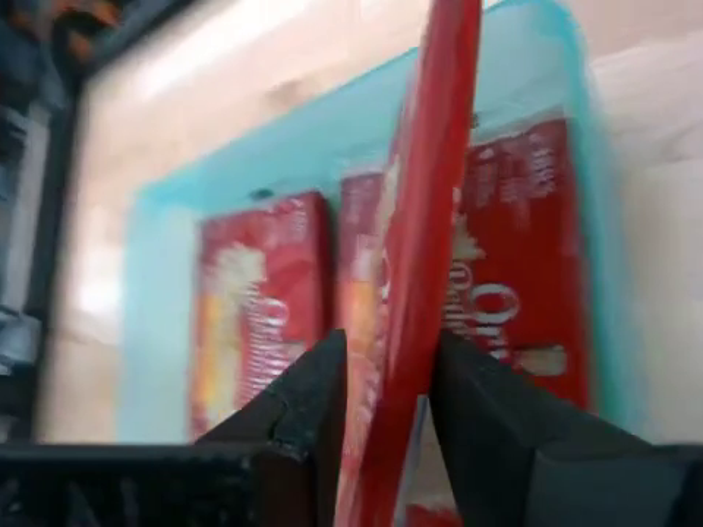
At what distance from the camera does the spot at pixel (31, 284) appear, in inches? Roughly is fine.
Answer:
21
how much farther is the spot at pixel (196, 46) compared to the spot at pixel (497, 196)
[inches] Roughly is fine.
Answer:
9
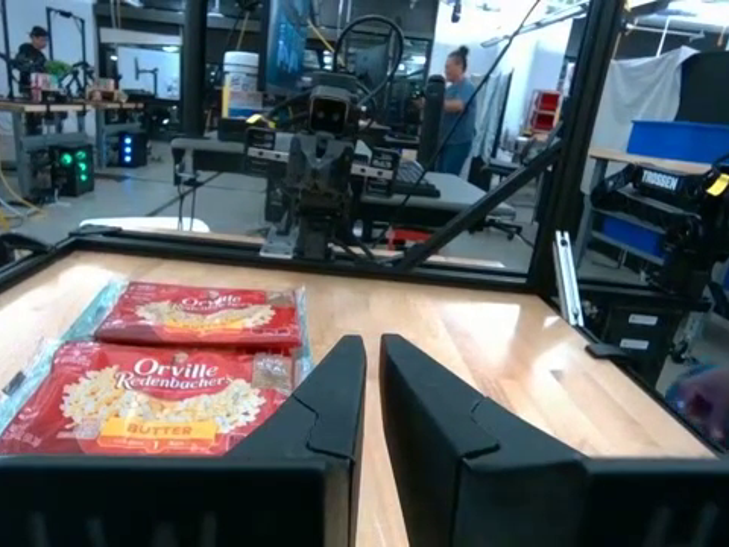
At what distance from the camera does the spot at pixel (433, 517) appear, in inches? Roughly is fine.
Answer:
3
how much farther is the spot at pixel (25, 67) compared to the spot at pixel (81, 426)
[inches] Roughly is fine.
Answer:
156
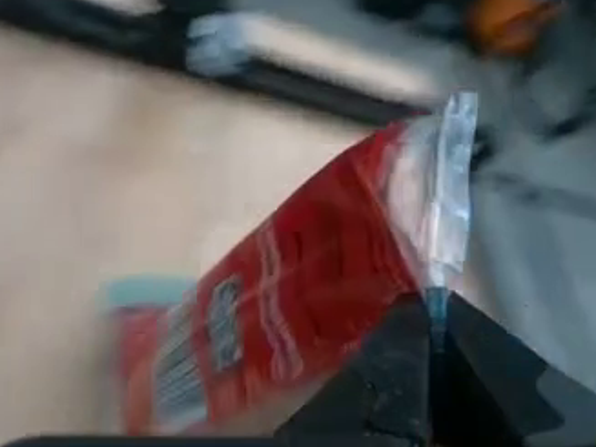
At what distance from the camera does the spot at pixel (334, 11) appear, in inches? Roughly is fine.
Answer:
113
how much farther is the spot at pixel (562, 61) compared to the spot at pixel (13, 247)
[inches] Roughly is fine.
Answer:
122
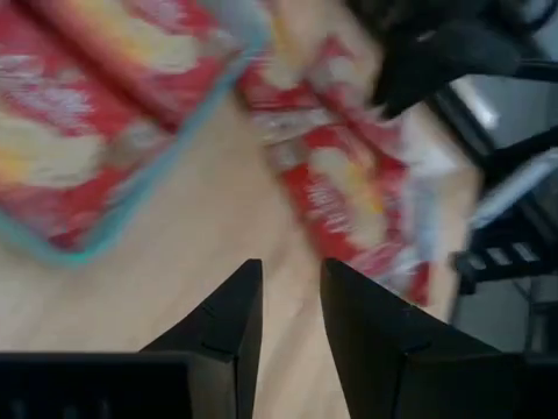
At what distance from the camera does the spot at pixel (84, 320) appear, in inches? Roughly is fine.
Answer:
9
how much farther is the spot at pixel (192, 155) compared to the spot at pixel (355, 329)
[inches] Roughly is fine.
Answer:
9
